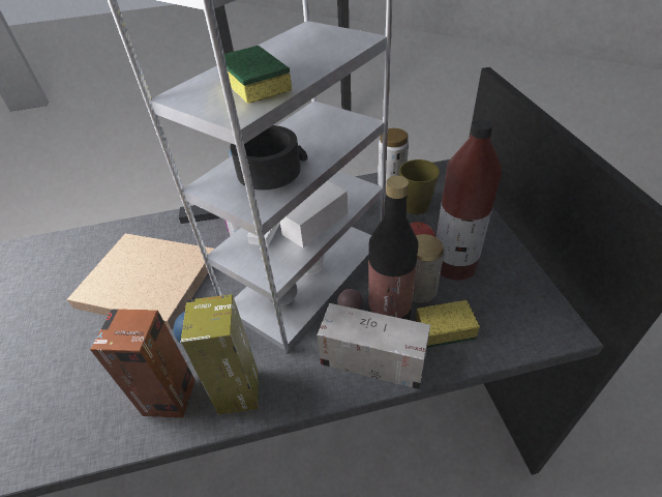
depth diff pixel (404, 367) - the box near (145, 361) (cm): 9.5
the can near (427, 268) / the box near (145, 361) distance (cm): 46.1
camera range to the can near (427, 268) (cm): 75.8
dist pixel (404, 367) to pixel (531, 236) (cm): 47.5
nearer of pixel (338, 162) and pixel (514, 229): pixel (338, 162)
Euclidean pixel (273, 324)–the bottle near (393, 256) (cm): 27.0
sensor-to-bottle near (393, 256) distance (cm): 65.4
